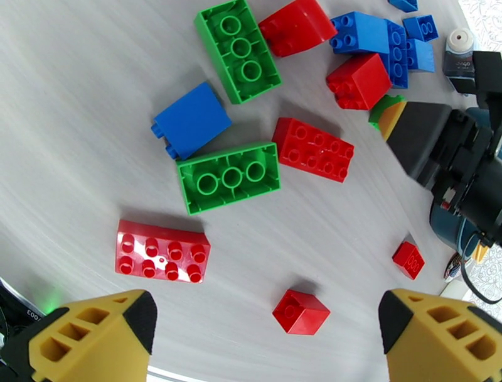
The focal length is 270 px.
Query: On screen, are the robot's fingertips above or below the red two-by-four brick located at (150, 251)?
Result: Below.
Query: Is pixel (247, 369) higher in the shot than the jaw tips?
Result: No.
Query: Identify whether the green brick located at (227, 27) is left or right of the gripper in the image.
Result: Left.
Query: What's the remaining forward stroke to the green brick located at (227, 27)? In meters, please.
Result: Around 0.117 m.
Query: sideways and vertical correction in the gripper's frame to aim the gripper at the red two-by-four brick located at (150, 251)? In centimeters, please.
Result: 7.2 cm left, 2.5 cm down.
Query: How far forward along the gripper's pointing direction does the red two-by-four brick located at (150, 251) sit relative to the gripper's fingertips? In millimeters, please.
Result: Around 62 mm.
